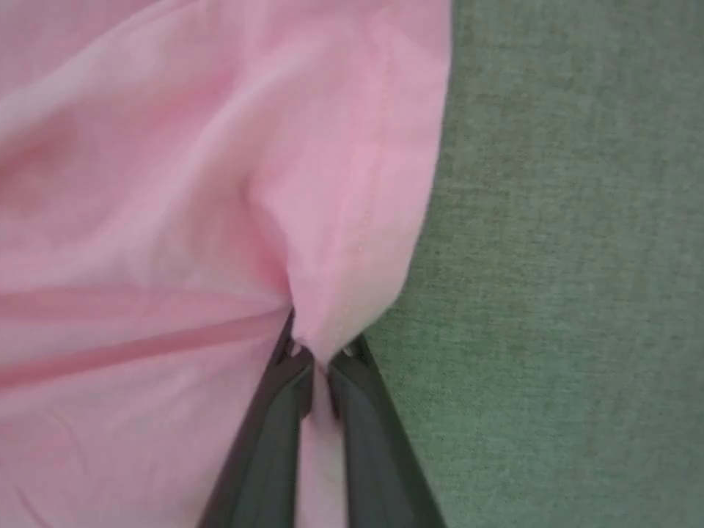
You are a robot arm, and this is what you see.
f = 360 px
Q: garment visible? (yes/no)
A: Yes.
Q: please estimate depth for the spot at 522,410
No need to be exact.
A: Depth: 0.11 m.
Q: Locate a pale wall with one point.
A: This photo doesn't show any pale wall.
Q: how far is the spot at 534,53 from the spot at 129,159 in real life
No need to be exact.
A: Somewhere around 0.11 m.
